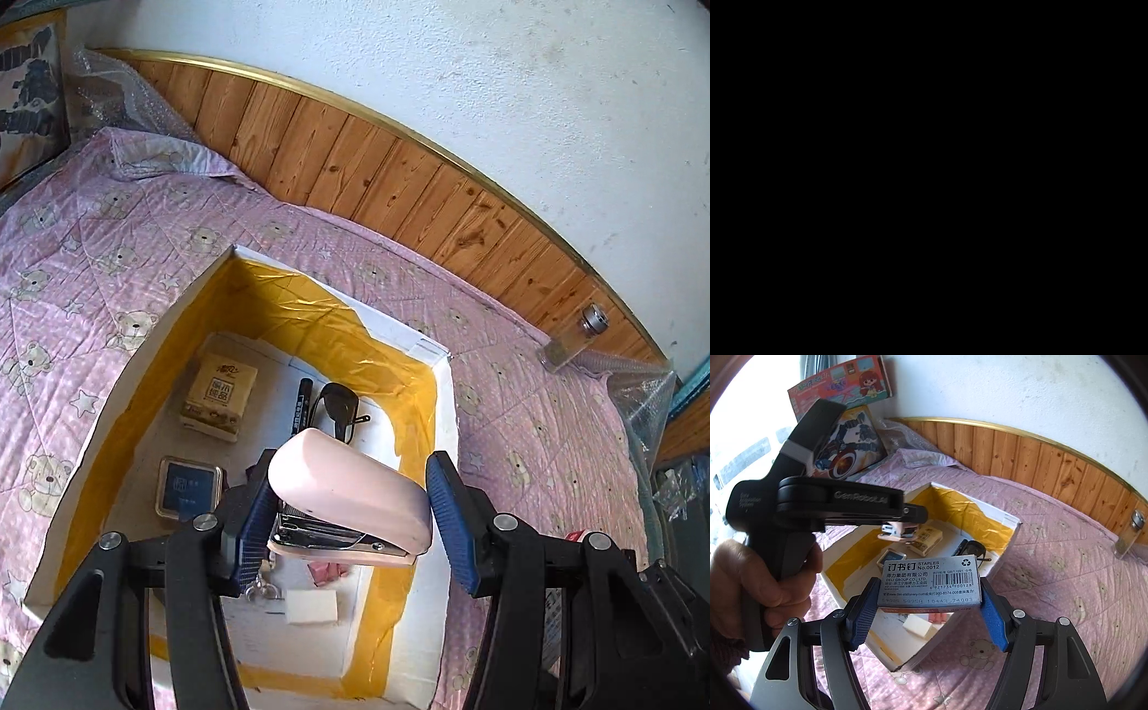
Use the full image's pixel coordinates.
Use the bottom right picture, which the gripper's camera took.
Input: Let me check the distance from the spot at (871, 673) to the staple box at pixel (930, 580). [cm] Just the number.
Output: 24.6
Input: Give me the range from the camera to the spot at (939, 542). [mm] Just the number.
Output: 406
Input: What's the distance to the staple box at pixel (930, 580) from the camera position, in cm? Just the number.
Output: 10.7
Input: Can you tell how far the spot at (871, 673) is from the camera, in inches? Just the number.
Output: 8.0
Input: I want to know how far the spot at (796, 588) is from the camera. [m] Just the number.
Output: 0.089
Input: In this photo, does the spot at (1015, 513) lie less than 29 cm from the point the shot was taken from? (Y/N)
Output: N
